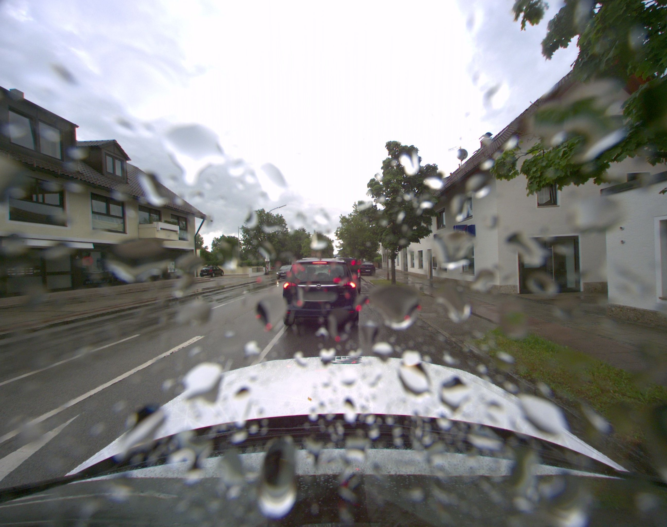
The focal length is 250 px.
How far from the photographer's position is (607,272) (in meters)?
6.08

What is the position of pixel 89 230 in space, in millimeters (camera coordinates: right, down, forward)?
(-14351, -1768, 14398)

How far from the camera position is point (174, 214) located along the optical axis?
21.6 meters

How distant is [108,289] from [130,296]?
7.80 ft

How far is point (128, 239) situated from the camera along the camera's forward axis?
16961mm

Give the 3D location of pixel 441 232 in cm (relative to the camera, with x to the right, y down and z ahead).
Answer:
(698, -199, 1692)

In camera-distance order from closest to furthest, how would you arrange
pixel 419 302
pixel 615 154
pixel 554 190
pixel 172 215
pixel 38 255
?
pixel 615 154
pixel 554 190
pixel 419 302
pixel 38 255
pixel 172 215

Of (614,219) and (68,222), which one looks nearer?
(614,219)

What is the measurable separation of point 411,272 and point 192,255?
848 inches

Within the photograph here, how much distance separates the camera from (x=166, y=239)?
1911 centimetres

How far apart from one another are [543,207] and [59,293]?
73.9ft

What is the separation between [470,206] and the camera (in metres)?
13.0

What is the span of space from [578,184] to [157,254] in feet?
78.7

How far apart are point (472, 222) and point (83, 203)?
69.9ft

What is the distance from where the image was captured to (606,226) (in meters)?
6.05

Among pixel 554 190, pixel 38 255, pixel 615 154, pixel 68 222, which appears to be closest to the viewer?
pixel 615 154

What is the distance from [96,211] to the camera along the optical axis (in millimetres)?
15124

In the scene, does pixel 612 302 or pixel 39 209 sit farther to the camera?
pixel 39 209

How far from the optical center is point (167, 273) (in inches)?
801

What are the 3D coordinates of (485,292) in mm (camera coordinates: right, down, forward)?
(6773, 1393, 11447)

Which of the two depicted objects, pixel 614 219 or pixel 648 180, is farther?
pixel 614 219

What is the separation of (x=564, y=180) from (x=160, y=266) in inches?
951

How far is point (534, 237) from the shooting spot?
1038cm
